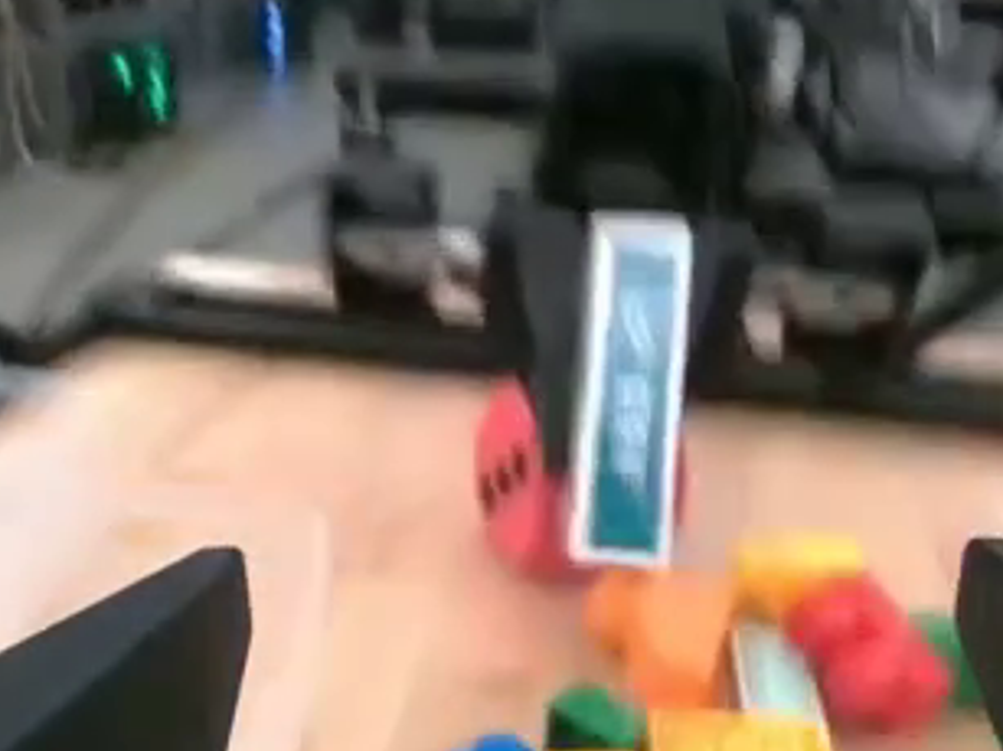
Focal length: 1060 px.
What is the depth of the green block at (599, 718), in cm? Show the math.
Actual span ≈ 3.1 cm
Edges: (550, 718), (638, 718)
Apparent span = 638 - 550 = 88 px
Distance from the camera = focal length × actual span / apparent span = 1060 × 3.1 / 88 = 37.3 cm
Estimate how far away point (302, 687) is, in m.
0.42
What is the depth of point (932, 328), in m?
0.65
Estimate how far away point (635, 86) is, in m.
0.30
